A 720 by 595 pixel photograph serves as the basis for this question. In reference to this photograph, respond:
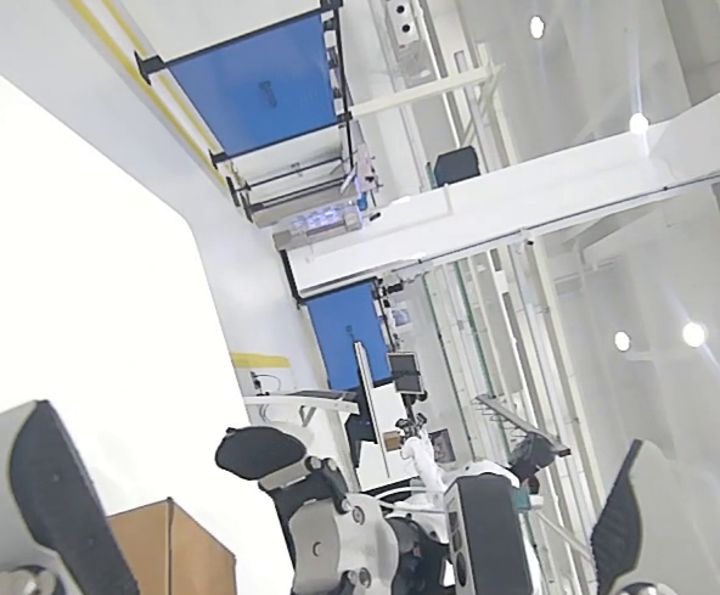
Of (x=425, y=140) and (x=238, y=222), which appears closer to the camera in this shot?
(x=238, y=222)

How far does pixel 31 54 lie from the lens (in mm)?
2055

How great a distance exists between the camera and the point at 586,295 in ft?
20.285

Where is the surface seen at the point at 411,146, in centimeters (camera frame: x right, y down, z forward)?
(51.8, -148.9, 626.4)

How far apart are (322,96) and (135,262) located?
3876 millimetres

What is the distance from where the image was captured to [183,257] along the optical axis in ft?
2.377

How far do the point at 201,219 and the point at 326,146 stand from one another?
1.579 meters

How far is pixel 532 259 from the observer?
6.487 m

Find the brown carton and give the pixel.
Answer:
(185, 587)

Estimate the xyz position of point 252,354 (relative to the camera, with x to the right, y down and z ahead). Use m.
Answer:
(-0.707, 0.373, 3.853)

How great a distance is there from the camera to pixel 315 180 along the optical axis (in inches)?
215.89

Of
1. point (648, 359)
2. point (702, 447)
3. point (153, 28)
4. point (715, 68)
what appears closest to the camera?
point (153, 28)

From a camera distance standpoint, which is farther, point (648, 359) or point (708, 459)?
point (648, 359)

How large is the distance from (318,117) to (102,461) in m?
4.323

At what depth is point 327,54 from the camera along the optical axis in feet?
12.346

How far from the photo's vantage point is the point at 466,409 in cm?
629.3

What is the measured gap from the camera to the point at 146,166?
3.005 m

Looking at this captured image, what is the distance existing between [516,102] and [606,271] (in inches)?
74.73
